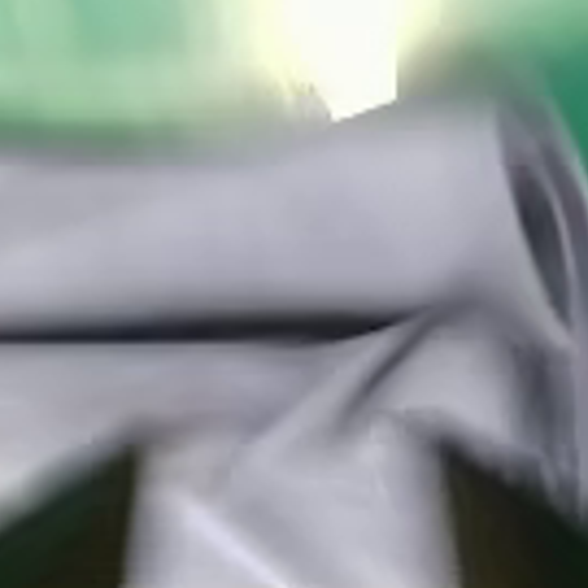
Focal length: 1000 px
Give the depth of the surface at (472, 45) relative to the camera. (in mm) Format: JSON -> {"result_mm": 192}
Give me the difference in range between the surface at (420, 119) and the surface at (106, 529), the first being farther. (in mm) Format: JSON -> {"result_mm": 79}
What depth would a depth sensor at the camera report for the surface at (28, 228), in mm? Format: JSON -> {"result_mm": 253}
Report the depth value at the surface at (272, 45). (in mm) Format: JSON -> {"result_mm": 207}
